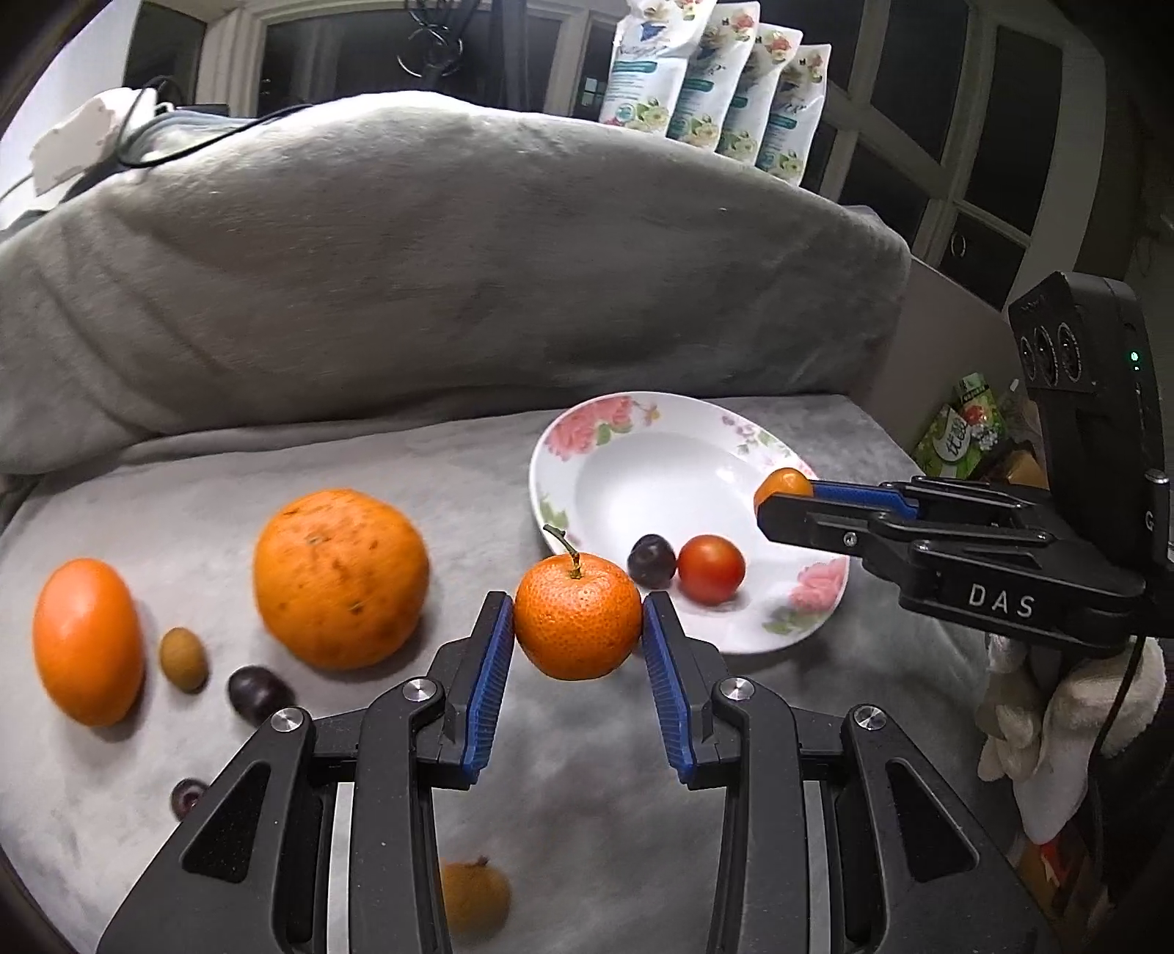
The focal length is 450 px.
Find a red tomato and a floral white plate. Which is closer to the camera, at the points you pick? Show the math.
Red tomato: pixel (711, 568), depth ≈ 19.6 cm
Floral white plate: pixel (621, 468), depth ≈ 26.2 cm
Comparison: 19.6 < 26.2
Closer to the camera: red tomato
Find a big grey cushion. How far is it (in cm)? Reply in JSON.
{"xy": [580, 809], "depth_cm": 13.4}
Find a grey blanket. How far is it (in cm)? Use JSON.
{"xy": [409, 256], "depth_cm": 19.5}
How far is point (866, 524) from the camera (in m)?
0.126
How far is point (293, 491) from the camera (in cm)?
21.6
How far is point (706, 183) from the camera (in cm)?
22.8
